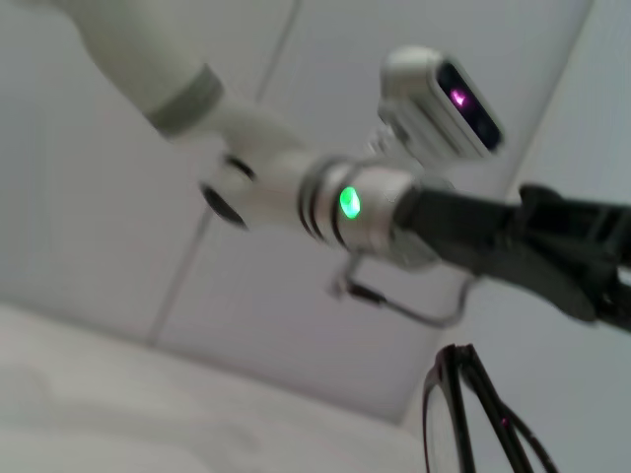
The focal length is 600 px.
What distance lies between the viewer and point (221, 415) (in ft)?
1.93

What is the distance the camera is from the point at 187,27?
0.66 metres

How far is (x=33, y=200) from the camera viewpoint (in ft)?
2.09

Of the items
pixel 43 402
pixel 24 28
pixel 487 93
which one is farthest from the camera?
pixel 487 93

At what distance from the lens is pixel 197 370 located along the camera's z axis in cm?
69.0

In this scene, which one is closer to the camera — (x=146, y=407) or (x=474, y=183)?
(x=146, y=407)

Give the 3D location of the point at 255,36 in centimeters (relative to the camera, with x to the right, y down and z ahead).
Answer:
(-7.6, -22.9, 68.4)

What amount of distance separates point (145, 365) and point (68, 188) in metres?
0.21

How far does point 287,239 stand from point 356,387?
0.751ft

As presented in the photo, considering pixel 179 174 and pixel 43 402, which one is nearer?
pixel 43 402

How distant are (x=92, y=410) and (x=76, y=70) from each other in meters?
0.35

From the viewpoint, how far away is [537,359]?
26.38 inches

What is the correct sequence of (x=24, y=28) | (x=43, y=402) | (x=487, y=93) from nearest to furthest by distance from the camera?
(x=43, y=402)
(x=24, y=28)
(x=487, y=93)

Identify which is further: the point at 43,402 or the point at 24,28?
the point at 24,28

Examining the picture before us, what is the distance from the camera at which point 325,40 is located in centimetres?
71.1

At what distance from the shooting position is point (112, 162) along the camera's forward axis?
25.82 inches

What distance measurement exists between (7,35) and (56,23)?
0.05 metres

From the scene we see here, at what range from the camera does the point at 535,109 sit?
0.82m

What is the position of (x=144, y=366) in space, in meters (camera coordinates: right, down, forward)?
(-0.185, 0.134, 0.627)

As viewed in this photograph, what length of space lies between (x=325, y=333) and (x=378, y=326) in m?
0.07

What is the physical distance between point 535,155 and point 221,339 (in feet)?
1.55

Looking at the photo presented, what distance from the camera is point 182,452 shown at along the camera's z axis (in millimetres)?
474

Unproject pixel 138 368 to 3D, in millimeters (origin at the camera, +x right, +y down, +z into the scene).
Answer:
(-188, 134, 616)
